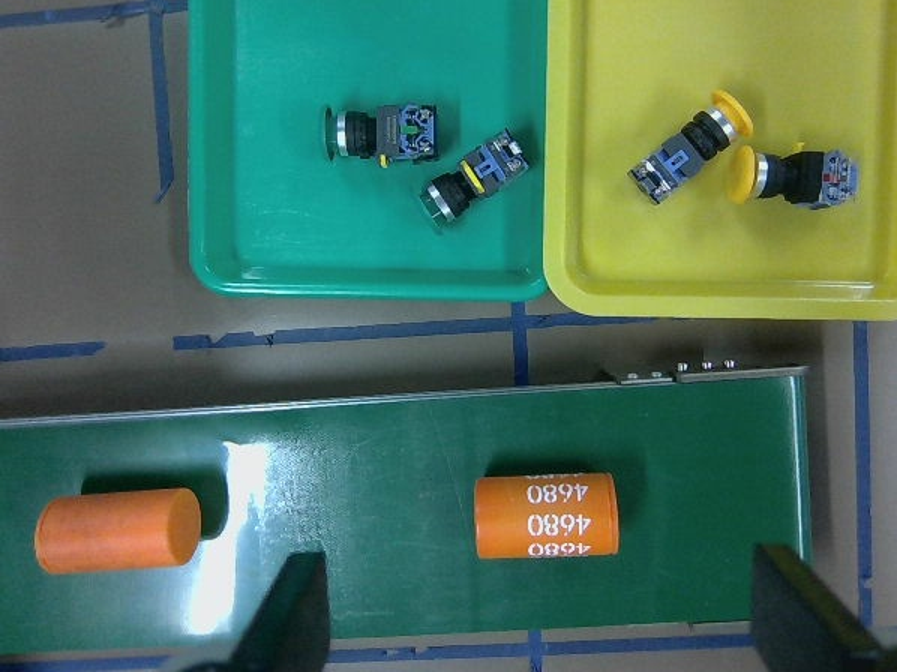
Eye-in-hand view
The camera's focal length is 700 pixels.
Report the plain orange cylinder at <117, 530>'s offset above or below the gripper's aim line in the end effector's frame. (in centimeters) Down: 10.0 cm.
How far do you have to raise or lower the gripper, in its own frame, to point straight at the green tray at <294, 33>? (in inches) Up: 8.4 in.
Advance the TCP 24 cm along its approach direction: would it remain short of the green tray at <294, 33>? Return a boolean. True
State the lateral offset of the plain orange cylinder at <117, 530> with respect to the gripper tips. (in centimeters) Left: 23.0 cm.
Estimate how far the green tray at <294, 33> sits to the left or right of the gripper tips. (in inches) Left: 5.7 in.
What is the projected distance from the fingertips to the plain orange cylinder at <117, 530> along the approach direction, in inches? 9.6 in.
